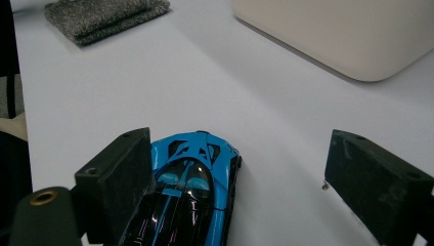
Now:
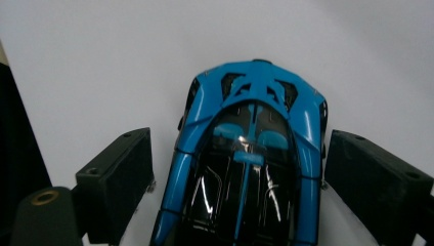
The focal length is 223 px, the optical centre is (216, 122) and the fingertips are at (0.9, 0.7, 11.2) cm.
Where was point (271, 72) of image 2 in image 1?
[206, 139]
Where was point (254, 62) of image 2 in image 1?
[196, 132]
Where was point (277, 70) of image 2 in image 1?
[211, 137]
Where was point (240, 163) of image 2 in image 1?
[164, 195]
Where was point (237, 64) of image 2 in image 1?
[184, 134]
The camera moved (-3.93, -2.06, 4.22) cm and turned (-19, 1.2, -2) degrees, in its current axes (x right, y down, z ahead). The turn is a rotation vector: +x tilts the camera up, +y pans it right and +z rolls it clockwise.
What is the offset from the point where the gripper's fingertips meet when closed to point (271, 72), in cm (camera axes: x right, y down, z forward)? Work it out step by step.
Same point in image 1: (206, 139)
Lens distortion: small
With the camera's turn undone = (206, 139) rotated by (19, -1.2, 2) degrees = (202, 63)
Parallax in x = 202 - 271 = -69 px
Pixels from centre = 202 - 216 = -14 px
Depth = (focal length * move right - pixels from centre * move ahead) / parallax = (223 * (-3.93) - (-14) * 4.22) / (-69) = (-876.39 - (-59.08)) / (-69) = -817.31 / (-69) = 11.8 cm
Right of the camera = (x - centre x) * depth / focal length = (271 - 216) * 11.8 / 223 = 2.9 cm
Down from the camera = (y - centre y) * depth / focal length = (72 - 122) * 11.8 / 223 = -2.6 cm
From the fingertips = (right, down, depth) - fingertips = (2.9, -2.6, 11.8) - (0.9, 0.7, 11.2) = (2.0, -3.3, 0.6) cm
Between the fingers? no
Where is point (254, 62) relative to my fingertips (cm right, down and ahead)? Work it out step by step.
Same point in image 1: (196, 132)
Lens distortion: small
With the camera's turn undone = (196, 132) rotated by (19, -1.2, 2) degrees = (191, 55)
Parallax in x = 191 - 254 = -63 px
Pixels from centre = 191 - 216 = -25 px
Depth = (focal length * move right - pixels from centre * move ahead) / parallax = (223 * (-3.93) - (-25) * 4.22) / (-63) = (-876.39 - (-105.5)) / (-63) = -770.89 / (-63) = 12.2 cm
Right of the camera = (x - centre x) * depth / focal length = (254 - 216) * 12.2 / 223 = 2.1 cm
Down from the camera = (y - centre y) * depth / focal length = (62 - 122) * 12.2 / 223 = -3.3 cm
From the fingertips = (right, down, depth) - fingertips = (2.1, -3.3, 12.2) - (0.9, 0.7, 11.2) = (1.2, -4.0, 1.0) cm
Between the fingers? no
